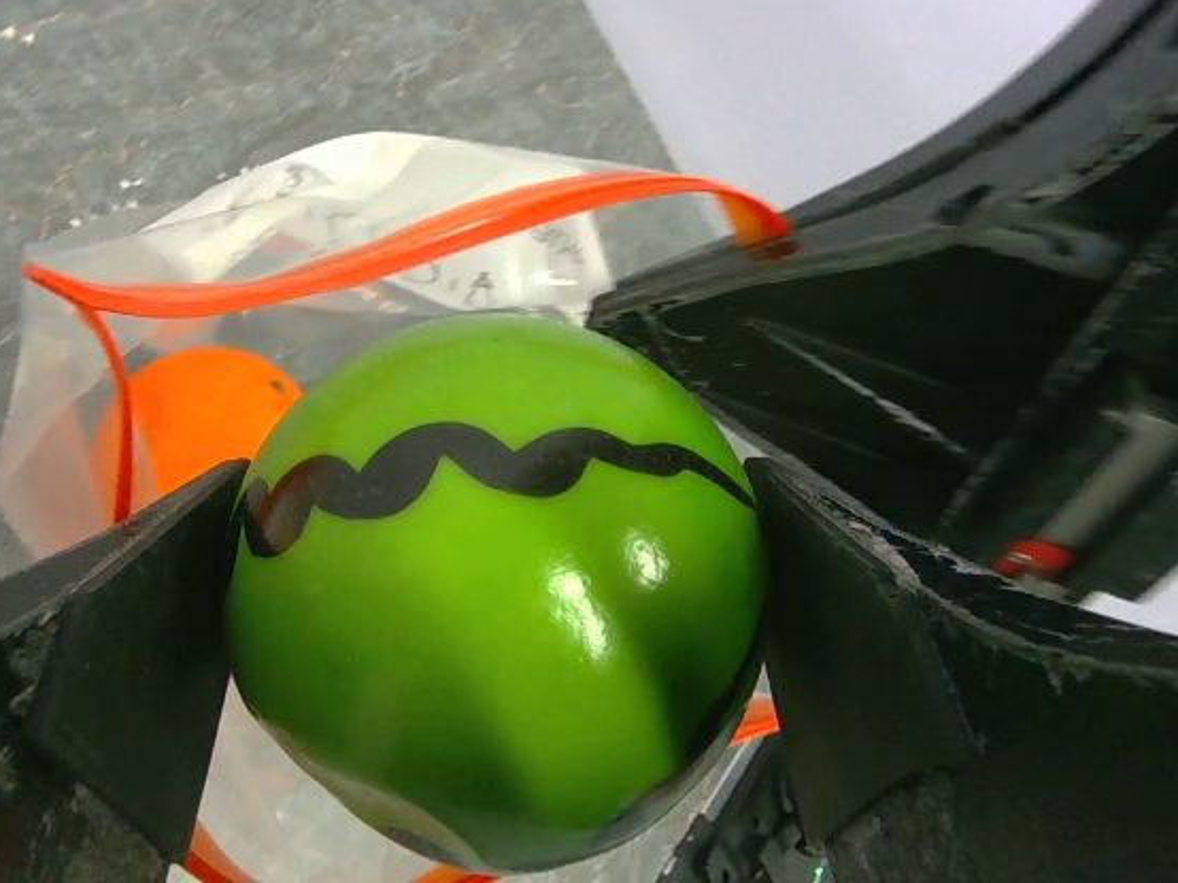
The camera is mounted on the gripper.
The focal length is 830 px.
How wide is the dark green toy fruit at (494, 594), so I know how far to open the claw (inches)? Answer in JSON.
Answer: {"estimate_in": 2.8}
